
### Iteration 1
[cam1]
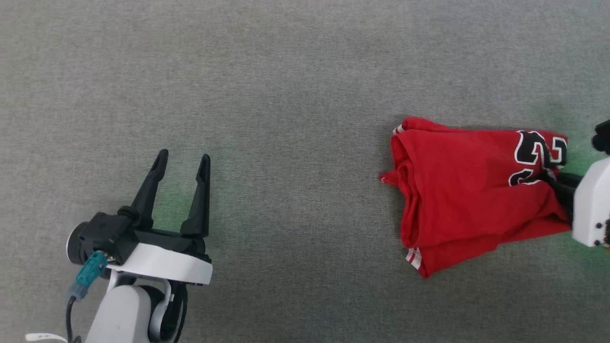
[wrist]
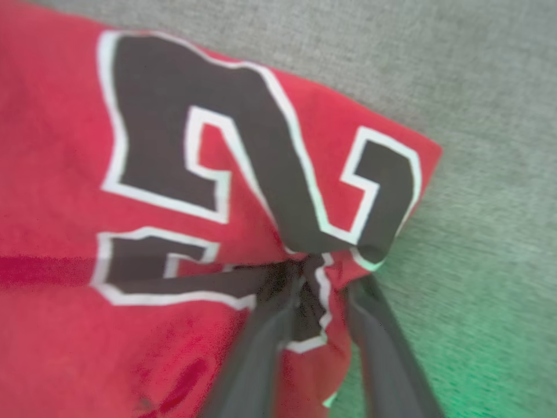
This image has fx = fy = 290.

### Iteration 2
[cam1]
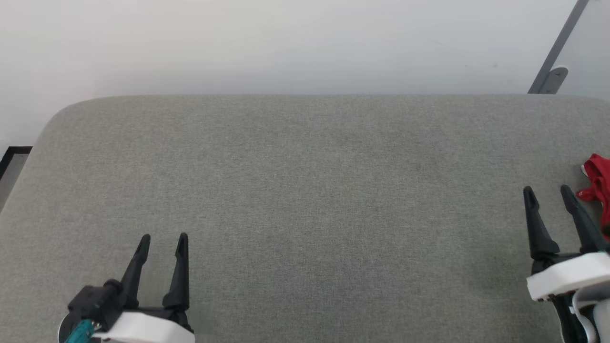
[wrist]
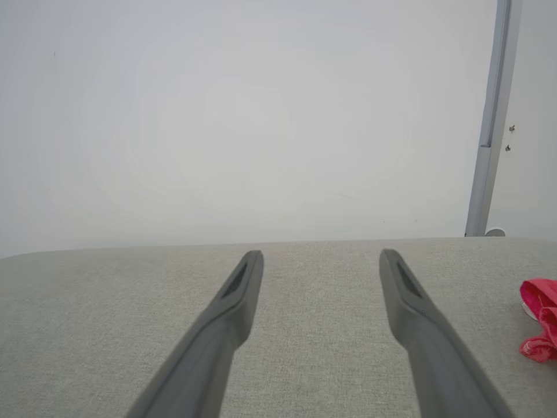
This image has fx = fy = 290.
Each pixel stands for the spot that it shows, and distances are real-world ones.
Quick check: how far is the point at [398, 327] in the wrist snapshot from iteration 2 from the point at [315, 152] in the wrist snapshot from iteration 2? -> around 0.503 metres
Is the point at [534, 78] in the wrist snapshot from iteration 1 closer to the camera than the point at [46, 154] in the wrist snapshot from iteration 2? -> yes
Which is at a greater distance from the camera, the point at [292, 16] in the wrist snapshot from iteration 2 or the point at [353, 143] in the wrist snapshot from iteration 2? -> the point at [353, 143] in the wrist snapshot from iteration 2
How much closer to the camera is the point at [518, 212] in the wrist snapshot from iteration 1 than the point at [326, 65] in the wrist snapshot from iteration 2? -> 0.416 metres
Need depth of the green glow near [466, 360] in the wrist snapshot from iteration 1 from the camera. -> around 0.078 metres
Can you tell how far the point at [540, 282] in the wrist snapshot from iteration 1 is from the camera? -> around 0.073 metres
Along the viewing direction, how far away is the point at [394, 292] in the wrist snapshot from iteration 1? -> around 0.084 metres
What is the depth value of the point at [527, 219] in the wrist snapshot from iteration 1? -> around 0.074 metres
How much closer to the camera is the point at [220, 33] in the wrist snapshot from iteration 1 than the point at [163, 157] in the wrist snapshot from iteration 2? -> 0.508 metres
